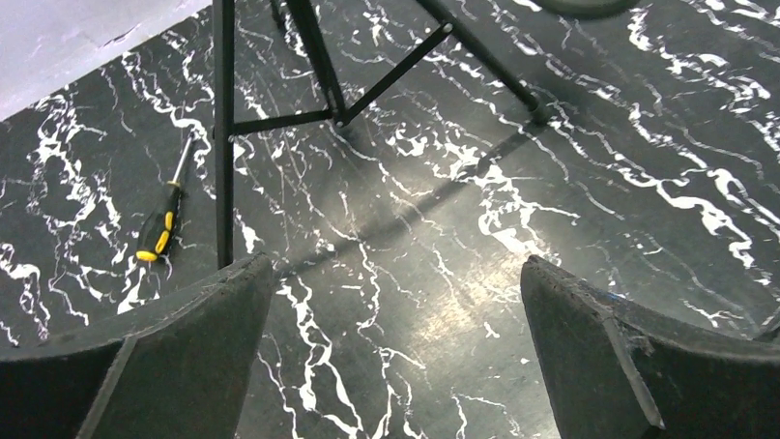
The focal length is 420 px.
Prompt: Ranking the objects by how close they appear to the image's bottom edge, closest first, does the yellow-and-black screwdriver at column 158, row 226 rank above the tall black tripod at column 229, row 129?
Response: Yes

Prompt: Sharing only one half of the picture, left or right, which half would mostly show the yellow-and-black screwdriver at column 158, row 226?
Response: Left

